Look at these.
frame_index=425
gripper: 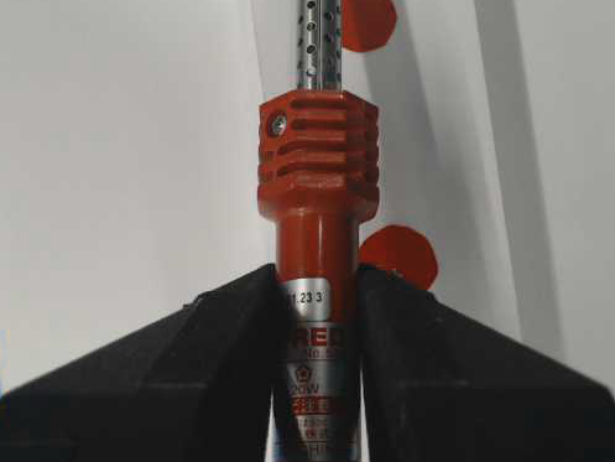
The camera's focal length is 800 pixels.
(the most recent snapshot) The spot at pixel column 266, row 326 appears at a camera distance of 13.6 centimeters.
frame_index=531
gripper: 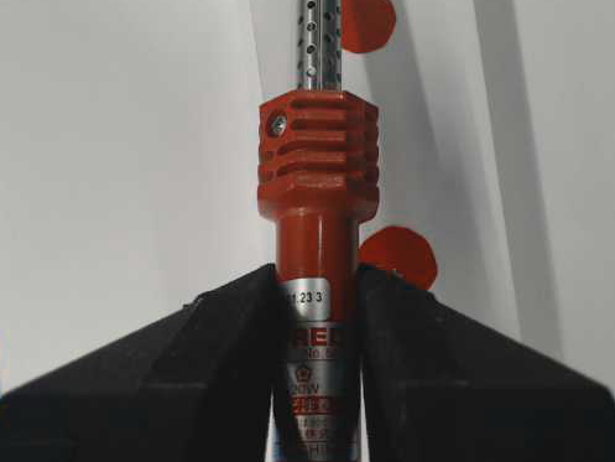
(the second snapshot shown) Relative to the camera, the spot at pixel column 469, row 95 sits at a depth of 19.3 centimeters.
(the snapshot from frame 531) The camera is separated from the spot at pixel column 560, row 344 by 20.4 centimeters.
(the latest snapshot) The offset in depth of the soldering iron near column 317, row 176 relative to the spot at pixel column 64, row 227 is -7.0 centimeters.
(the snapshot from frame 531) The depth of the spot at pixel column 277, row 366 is 14.8 centimeters.
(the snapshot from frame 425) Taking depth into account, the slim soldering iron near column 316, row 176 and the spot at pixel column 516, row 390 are 8.0 centimeters apart.
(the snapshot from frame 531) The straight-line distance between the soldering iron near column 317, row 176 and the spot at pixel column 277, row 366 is 3.6 centimeters.
